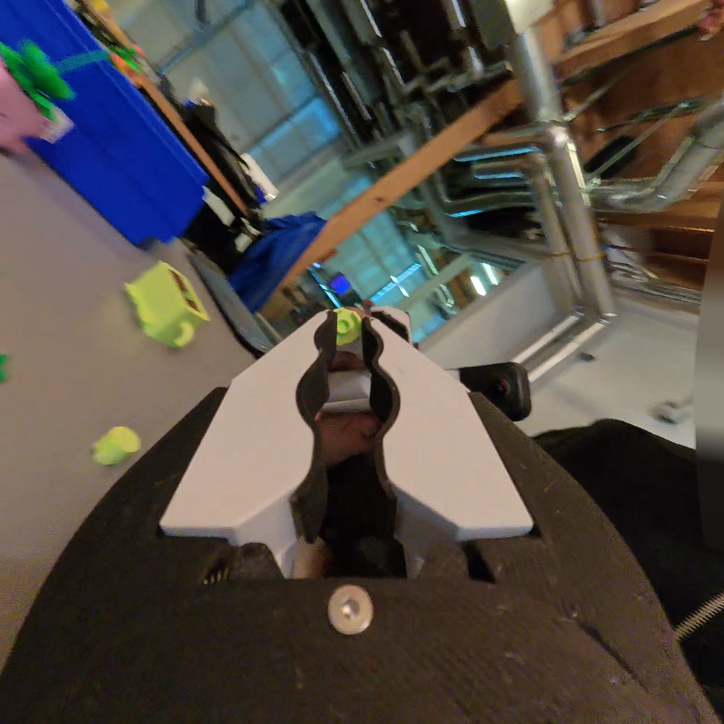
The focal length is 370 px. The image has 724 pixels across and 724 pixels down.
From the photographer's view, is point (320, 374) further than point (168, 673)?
Yes

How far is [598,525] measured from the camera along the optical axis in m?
0.066

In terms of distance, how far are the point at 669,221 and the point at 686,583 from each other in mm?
3161

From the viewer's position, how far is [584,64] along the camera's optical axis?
248.0 centimetres

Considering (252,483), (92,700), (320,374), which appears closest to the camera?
(92,700)

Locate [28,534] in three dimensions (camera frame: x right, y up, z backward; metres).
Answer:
(-0.122, -0.063, -0.136)

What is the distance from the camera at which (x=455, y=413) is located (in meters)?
0.089

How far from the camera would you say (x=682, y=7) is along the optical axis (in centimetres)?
190.7

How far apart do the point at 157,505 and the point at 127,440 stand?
0.151 meters

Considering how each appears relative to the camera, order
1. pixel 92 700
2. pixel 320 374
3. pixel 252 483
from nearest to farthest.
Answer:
pixel 92 700 → pixel 252 483 → pixel 320 374

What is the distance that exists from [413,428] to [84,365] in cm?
22.3

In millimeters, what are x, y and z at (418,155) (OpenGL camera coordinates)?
(424, 1546, -2793)

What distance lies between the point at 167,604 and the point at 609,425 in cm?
50.1

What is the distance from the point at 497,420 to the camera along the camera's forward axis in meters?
0.087

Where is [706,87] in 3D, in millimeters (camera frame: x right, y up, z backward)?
(2154, 1716, -2353)

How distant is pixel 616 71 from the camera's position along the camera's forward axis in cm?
266.3

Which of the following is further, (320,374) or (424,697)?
(320,374)

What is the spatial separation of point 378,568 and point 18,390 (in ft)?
0.861

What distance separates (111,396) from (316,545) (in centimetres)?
20.1

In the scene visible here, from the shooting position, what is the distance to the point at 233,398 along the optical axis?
92 mm

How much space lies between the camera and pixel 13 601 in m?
0.119

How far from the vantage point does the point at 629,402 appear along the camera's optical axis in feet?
8.690
